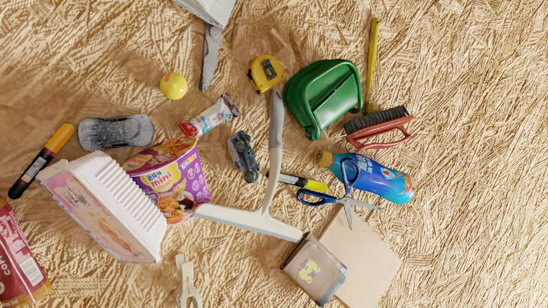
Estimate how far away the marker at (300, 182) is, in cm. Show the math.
Edge pixels: (278, 177), (327, 188)
True size across the view ≈ 9.0 cm
Size in pixels = √((327 - 278)² + (188 - 177)²) = 50 px
Focal length ≈ 390 px
Distance = focal length × true size / size in pixels = 390 × 9.0 / 50 = 70.2 cm
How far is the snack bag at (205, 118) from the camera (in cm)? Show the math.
Edge pixels: (185, 134), (233, 101)
True size across the view ≈ 9.3 cm
Size in pixels = √((233 - 185)² + (134 - 101)²) = 58 px
Distance = focal length × true size / size in pixels = 390 × 9.3 / 58 = 62.5 cm
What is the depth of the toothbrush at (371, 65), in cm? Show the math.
Edge pixels: (375, 18), (367, 113)
True size across the view ≈ 18.6 cm
Size in pixels = √((375 - 367)² + (113 - 18)²) = 95 px
Distance = focal length × true size / size in pixels = 390 × 18.6 / 95 = 76.4 cm
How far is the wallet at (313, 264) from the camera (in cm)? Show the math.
Edge pixels: (294, 248), (337, 289)
True size across the view ≈ 11.0 cm
Size in pixels = √((337 - 294)² + (289 - 248)²) = 59 px
Distance = focal length × true size / size in pixels = 390 × 11.0 / 59 = 72.7 cm
